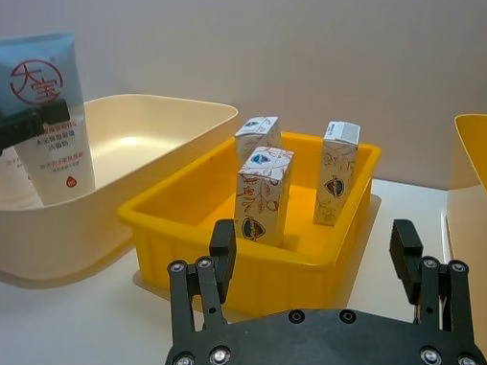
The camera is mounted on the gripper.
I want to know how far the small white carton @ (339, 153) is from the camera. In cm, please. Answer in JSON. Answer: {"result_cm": 37.1}
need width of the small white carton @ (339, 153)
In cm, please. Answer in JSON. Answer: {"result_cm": 3.3}
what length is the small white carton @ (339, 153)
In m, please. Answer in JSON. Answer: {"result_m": 0.111}
